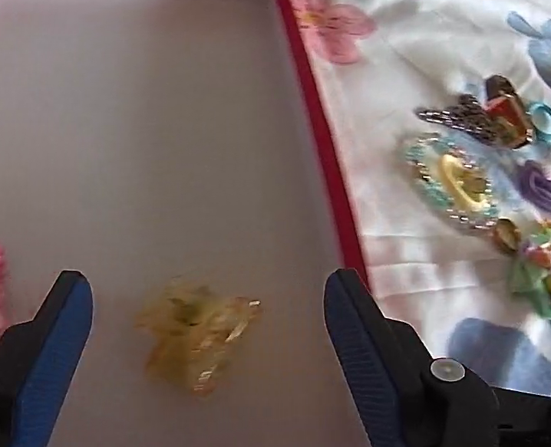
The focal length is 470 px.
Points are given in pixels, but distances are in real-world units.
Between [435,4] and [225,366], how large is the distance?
343 millimetres

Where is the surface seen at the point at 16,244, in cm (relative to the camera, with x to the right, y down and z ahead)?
(-10.8, 1.2, 17.8)

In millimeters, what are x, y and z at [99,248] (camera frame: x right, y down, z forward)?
(-73, 12, 189)

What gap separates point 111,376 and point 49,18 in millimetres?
215

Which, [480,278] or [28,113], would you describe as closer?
[28,113]

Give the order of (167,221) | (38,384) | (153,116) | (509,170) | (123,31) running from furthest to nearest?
(509,170), (123,31), (153,116), (167,221), (38,384)

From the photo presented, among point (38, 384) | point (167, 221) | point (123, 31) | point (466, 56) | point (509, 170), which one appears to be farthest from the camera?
point (466, 56)

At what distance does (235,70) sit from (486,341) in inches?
7.88

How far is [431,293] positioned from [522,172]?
0.142 metres

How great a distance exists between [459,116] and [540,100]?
0.368ft

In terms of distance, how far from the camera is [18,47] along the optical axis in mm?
230

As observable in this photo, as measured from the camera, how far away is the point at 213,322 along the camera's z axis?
0.167 m

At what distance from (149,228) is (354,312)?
128 millimetres

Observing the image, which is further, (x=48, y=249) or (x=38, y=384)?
(x=48, y=249)

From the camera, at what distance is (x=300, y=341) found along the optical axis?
0.626ft

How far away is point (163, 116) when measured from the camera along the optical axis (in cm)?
23.2

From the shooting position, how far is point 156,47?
25.4 cm

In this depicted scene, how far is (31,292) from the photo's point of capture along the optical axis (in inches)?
6.70

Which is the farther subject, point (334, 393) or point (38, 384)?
point (334, 393)

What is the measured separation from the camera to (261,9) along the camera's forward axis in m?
0.293

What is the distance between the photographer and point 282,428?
6.75 inches

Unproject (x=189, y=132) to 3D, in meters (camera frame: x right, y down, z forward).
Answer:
(-0.043, -0.046, 0.231)

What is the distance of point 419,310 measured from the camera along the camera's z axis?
0.703 feet
